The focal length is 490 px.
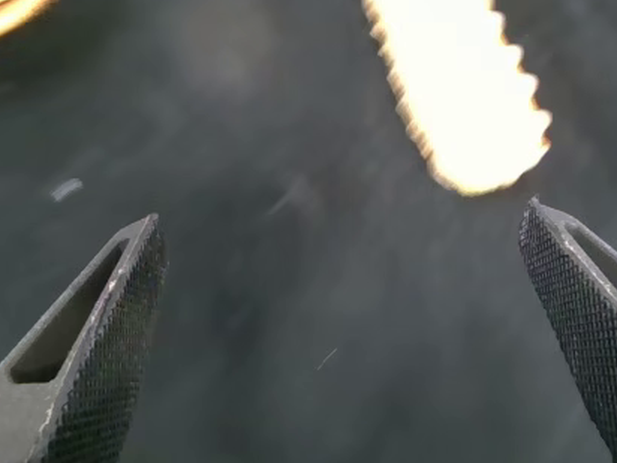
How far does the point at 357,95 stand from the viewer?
0.249m

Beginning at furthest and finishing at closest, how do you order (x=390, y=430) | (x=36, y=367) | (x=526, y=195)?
(x=526, y=195), (x=390, y=430), (x=36, y=367)

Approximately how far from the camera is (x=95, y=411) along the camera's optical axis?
0.080 m

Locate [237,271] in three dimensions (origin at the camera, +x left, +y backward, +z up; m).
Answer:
(0.029, -0.199, -0.017)

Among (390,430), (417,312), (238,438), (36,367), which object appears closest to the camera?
(36,367)

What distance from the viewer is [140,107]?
206 mm

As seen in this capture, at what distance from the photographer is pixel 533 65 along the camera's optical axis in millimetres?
306

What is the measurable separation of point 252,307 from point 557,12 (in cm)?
29.6

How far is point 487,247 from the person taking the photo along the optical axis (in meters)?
0.249

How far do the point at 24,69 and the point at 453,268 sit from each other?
0.682 ft

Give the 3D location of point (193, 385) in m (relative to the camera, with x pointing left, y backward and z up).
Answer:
(0.043, -0.179, -0.058)

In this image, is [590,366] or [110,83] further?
[110,83]

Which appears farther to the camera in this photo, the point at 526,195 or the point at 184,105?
the point at 526,195

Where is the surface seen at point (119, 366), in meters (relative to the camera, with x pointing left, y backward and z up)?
(0.036, -0.092, -0.026)

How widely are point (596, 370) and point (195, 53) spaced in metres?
0.202

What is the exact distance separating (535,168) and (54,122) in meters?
0.248

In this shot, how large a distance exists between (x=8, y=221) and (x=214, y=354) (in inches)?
3.56

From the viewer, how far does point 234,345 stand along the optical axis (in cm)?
18.9

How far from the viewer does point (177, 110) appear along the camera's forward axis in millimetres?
212

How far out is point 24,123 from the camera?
0.188 meters

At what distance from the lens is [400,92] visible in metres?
0.260

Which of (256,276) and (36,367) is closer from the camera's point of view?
(36,367)

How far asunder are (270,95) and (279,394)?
13.6 cm
